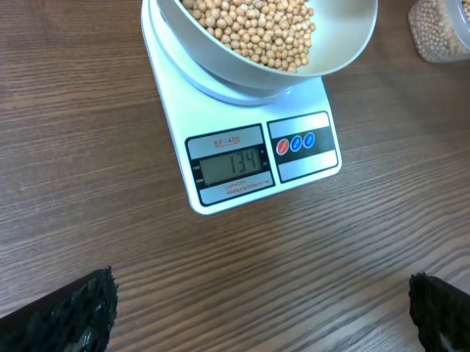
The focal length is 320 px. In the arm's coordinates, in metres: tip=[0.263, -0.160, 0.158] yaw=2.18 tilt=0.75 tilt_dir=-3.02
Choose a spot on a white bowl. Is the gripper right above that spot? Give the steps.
White bowl: pixel (345, 18)
Spot straight below the gripper: (182, 256)
Gap right in the image ~ 0.107 m
Gap up in the image ~ 0.192 m
Image right, in the arm's axes = (cos(yaw), sin(yaw)) = (cos(2.18), sin(2.18)) = (-0.572, 0.820)
Image up, in the arm's axes = (-sin(yaw), cos(yaw)) = (-0.820, -0.572)
Move = gap right * image right + gap up * image up = 0.107 * (-0.572, 0.820) + 0.192 * (-0.820, -0.572) = (-0.219, -0.022) m
New position = tip + move = (0.263, -0.160) + (-0.219, -0.022) = (0.044, -0.182) m
Length of the move = sqrt((-0.219)**2 + (-0.022)**2) = 0.220 m
Lined up (within 0.02 m)? 0.220 >= 0.02, so no
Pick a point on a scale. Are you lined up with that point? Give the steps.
Scale: pixel (256, 138)
Spot straight below the gripper: (182, 256)
Gap right in the image ~ 0.052 m
Gap up in the image ~ 0.098 m
Image right, in the arm's axes = (cos(yaw), sin(yaw)) = (cos(2.18), sin(2.18)) = (-0.572, 0.820)
Image up, in the arm's axes = (-sin(yaw), cos(yaw)) = (-0.820, -0.572)
Move = gap right * image right + gap up * image up = 0.052 * (-0.572, 0.820) + 0.098 * (-0.820, -0.572) = (-0.110, -0.013) m
New position = tip + move = (0.263, -0.160) + (-0.110, -0.013) = (0.153, -0.173) m
Length of the move = sqrt((-0.110)**2 + (-0.013)**2) = 0.111 m
Lined up (within 0.02 m)? 0.111 >= 0.02, so no
